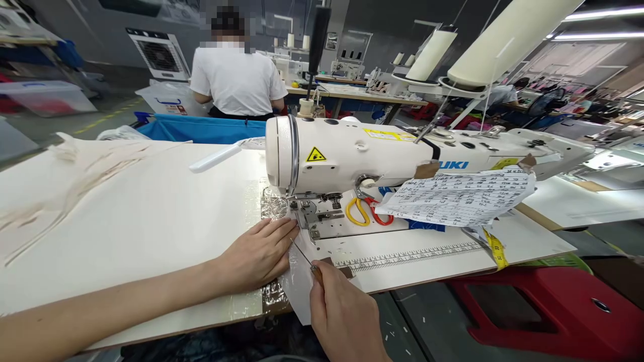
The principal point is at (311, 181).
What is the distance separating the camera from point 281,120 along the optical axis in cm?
16.6

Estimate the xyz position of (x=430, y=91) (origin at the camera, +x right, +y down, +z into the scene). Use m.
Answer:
(0.319, -0.320, 0.427)

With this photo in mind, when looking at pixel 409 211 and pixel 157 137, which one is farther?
pixel 157 137

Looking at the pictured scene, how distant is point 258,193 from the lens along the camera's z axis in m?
0.377

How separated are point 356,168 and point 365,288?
25.5 centimetres

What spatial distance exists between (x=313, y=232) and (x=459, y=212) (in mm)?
262

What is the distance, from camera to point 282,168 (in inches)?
6.46

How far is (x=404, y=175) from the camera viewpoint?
0.666 feet

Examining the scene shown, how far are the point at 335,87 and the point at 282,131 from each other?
167.1cm

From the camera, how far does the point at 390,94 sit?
153.3 cm

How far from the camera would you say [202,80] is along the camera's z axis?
790mm

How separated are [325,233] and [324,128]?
0.843 ft

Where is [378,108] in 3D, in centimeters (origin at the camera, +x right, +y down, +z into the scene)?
(72.6, -105.7, 174.2)

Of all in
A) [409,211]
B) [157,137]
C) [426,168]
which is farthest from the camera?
[157,137]

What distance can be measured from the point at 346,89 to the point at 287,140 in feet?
5.658

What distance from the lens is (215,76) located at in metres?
0.744

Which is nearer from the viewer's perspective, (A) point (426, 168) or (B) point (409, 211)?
(A) point (426, 168)

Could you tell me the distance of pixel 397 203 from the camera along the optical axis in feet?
0.871

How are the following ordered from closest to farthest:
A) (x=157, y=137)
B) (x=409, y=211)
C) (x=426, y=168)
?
(x=426, y=168) → (x=409, y=211) → (x=157, y=137)

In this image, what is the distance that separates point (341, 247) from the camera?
297 mm

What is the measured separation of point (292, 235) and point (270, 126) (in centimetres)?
23.5

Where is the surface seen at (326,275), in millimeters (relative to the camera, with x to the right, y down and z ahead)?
(19, 161, 206)
